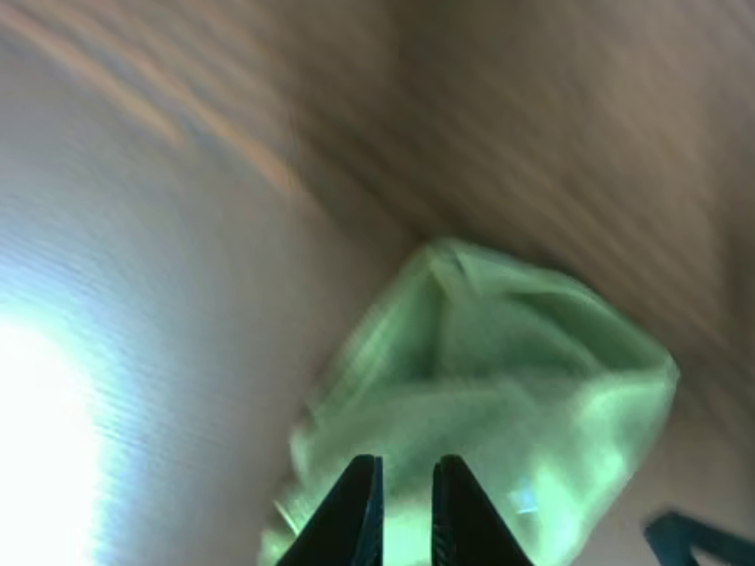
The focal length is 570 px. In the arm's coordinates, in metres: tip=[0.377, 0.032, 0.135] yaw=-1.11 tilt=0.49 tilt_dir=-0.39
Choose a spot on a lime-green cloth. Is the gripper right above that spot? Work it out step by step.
Lime-green cloth: pixel (505, 327)
Going straight down, the gripper lands at: (265, 319)
Offset right in the picture: about 0.104 m
Offset up in the picture: about -0.007 m
Picture right, in the arm's axes = (cos(yaw), sin(yaw)) = (cos(-1.11), sin(-1.11)) = (0.445, -0.896)
Picture up, in the arm's axes = (-sin(yaw), cos(yaw)) = (0.896, 0.445)
Move = offset right * picture right + offset up * picture up = 0.104 * (0.445, -0.896) + (-0.007) * (0.896, 0.445) = (0.040, -0.096) m
New position = tip + move = (0.377, 0.032) + (0.040, -0.096) = (0.417, -0.064) m
Distance to move = sqrt(0.040^2 + (-0.096)^2) = 0.104 m
Lined up (within 0.02 m)? 0.104 >= 0.02, so no
